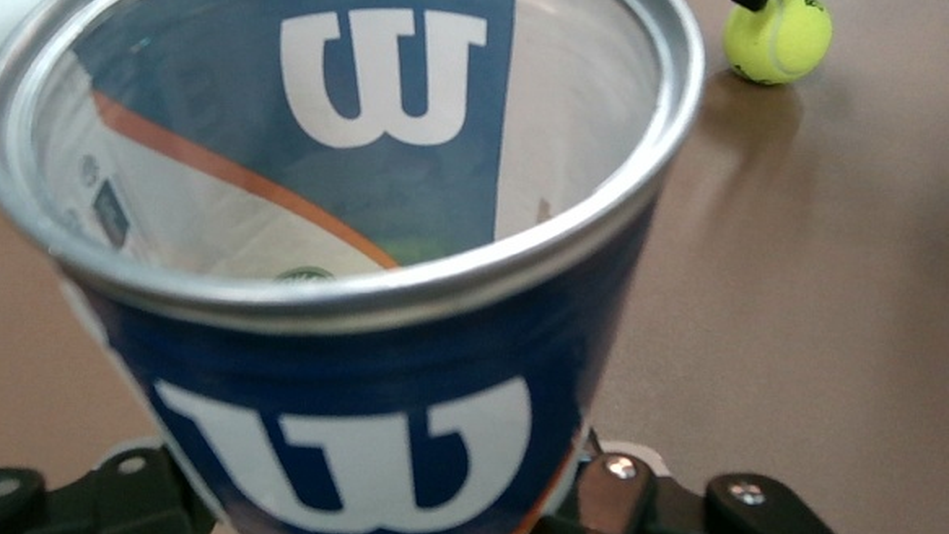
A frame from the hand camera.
is the can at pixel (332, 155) left of the jaws
(Y/N)
Answer:
Y
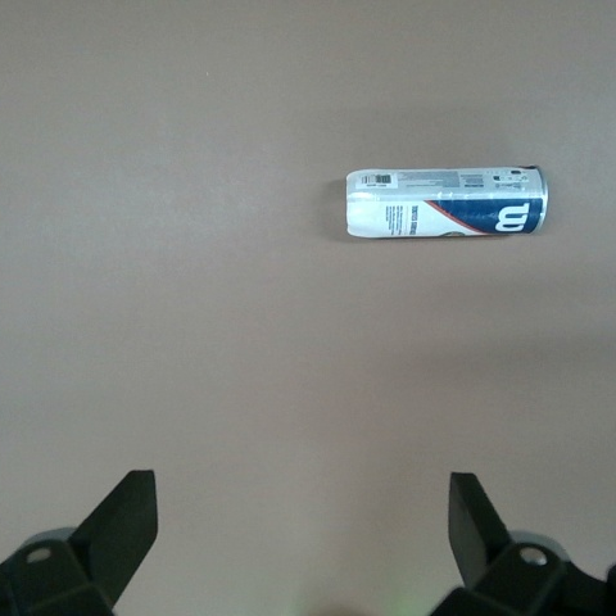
is the can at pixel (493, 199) left of the jaws
(Y/N)
Answer:
N
